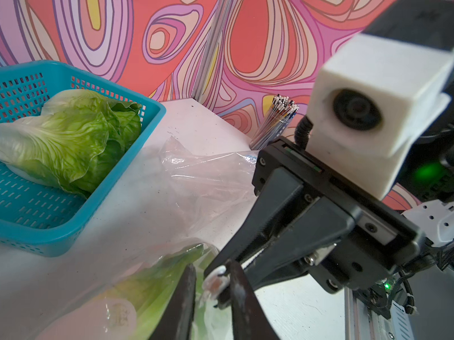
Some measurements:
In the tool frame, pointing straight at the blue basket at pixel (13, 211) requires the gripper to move down.
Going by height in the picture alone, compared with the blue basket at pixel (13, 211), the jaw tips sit lower.
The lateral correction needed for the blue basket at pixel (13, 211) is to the left.
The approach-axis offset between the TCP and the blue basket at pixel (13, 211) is 151 mm.
